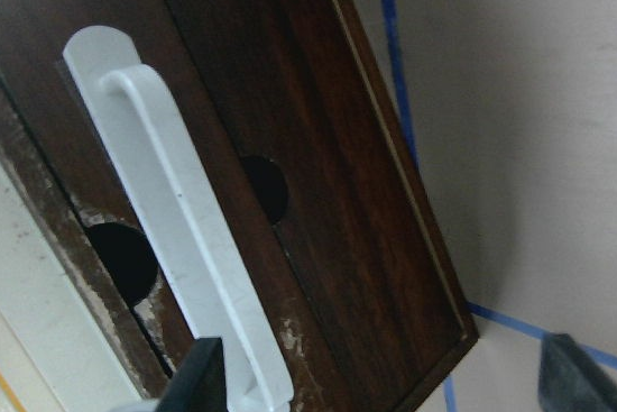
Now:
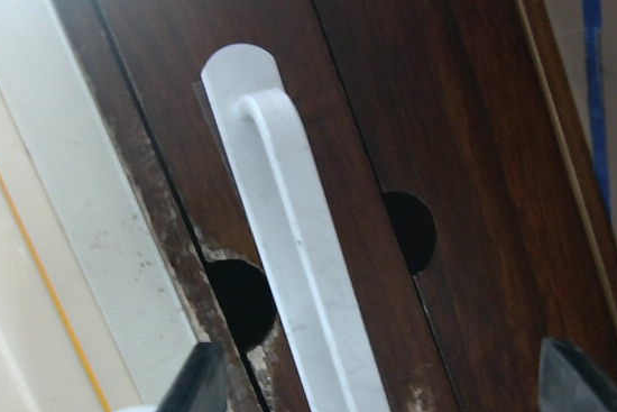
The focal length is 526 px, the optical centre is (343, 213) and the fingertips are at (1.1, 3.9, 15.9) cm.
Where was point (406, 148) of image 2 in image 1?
[255, 118]
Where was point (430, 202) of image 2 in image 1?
[280, 163]
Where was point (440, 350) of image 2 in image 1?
[301, 285]
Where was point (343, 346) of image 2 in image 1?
[228, 280]
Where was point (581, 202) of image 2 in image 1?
[396, 157]
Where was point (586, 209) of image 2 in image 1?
[399, 162]
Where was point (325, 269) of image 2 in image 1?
[205, 216]
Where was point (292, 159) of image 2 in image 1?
[167, 125]
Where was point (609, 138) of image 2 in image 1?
[411, 105]
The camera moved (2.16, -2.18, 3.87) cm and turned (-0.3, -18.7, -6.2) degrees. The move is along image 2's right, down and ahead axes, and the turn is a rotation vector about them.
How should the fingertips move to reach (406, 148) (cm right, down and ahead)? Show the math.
Match in image 1: (255, 118)
Lens distortion: small
Without the rotation = (255, 118) rotated by (0.3, 18.7, 6.2) degrees = (439, 115)
Disparity in x = 439 - 406 = 33 px
Pixels from centre = 439 - 343 = 96 px
Depth = (focal length * move right - pixels from centre * move ahead) / disparity = (526 * 2.16 - 96 * 3.87) / 33 = (1136.16 - 371.52) / 33 = 764.64 / 33 = 23.2 cm
Right of the camera = (x - centre x) * depth / focal length = (406 - 343) * 23.2 / 526 = 2.8 cm
Down from the camera = (y - centre y) * depth / focal length = (148 - 213) * 23.2 / 526 = -2.9 cm
Offset = (right, down, depth) - fingertips = (2.8, -2.9, 23.2) - (1.1, 3.9, 15.9) = (1.7, -6.8, 7.3) cm
Between the fingers? no
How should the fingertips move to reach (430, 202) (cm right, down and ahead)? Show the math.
Match in image 1: (280, 163)
Lens distortion: small
Without the rotation = (280, 163) rotated by (0.3, 18.7, 6.2) degrees = (459, 162)
Disparity in y = 162 - 202 = -40 px
Pixels from centre = 162 - 213 = -51 px
Depth = (focal length * move down - pixels from centre * move ahead) / disparity = (526 * (-2.18) - (-51) * 3.87) / (-40) = (-1146.68 - (-197.37)) / (-40) = -949.31 / (-40) = 23.7 cm
Right of the camera = (x - centre x) * depth / focal length = (430 - 343) * 23.7 / 526 = 3.9 cm
Down from the camera = (y - centre y) * depth / focal length = (202 - 213) * 23.7 / 526 = -0.5 cm
Offset = (right, down, depth) - fingertips = (3.9, -0.5, 23.7) - (1.1, 3.9, 15.9) = (2.8, -4.4, 7.8) cm
Between the fingers? no
